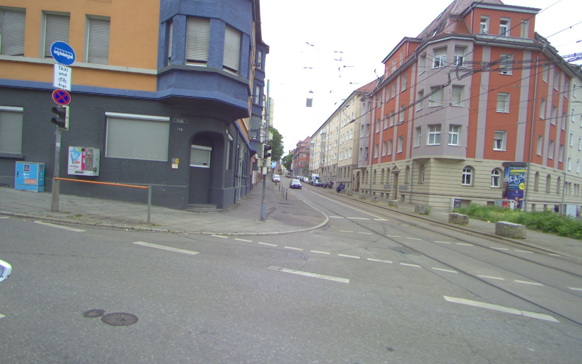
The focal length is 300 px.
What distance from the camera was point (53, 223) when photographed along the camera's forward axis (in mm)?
7336

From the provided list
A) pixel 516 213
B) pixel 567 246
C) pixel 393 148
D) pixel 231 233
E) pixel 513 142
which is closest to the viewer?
pixel 231 233

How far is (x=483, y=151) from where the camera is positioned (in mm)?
26800

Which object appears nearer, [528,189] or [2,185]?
[2,185]

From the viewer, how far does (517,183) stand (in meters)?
22.7

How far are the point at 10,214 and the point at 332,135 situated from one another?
6728 cm

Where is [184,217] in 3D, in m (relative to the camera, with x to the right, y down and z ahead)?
(-3.83, 0.92, 10.66)

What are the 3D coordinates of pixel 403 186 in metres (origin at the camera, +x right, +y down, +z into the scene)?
(11.86, -0.37, 31.97)

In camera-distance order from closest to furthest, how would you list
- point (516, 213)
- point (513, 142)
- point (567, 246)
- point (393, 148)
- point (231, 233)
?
1. point (231, 233)
2. point (567, 246)
3. point (516, 213)
4. point (513, 142)
5. point (393, 148)

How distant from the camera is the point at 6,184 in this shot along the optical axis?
11404 mm

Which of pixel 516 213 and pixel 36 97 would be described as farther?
pixel 516 213

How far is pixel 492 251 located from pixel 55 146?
16.0 meters

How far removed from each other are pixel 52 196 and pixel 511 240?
1731 centimetres

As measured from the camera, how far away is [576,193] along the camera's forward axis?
120 feet

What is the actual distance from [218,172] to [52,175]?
6.26 m

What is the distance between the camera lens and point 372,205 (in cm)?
2619

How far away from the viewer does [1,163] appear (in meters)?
11.4

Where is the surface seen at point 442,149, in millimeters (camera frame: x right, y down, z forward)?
(13097, -3351, 26039)

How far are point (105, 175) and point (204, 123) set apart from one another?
14.1 feet

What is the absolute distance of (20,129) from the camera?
11.6m

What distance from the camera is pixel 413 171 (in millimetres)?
29797

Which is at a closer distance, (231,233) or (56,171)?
(231,233)

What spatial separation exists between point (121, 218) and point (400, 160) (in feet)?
97.9
